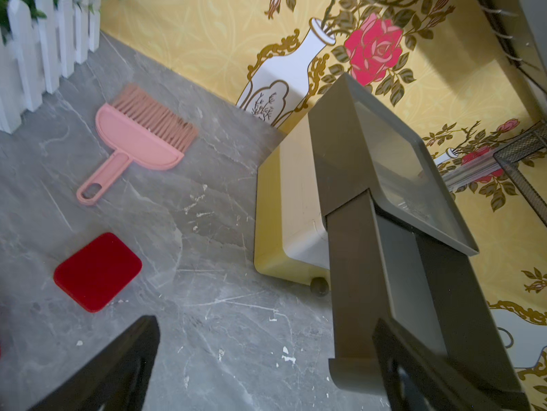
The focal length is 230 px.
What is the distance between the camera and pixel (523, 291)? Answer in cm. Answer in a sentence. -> Relative to the camera, pixel (523, 291) sits at a depth of 62.6 cm.
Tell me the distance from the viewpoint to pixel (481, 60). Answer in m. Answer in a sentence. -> Pixel (481, 60) is at a depth of 0.496 m.
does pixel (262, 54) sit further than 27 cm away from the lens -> yes
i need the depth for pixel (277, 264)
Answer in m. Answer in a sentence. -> Pixel (277, 264) sits 0.319 m from the camera.
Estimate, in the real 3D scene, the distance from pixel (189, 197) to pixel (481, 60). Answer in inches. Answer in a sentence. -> Measured point to point, pixel (189, 197) and pixel (481, 60) are 25.5 in apart.
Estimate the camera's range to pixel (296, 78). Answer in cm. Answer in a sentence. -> The range from the camera to pixel (296, 78) is 49.3 cm.
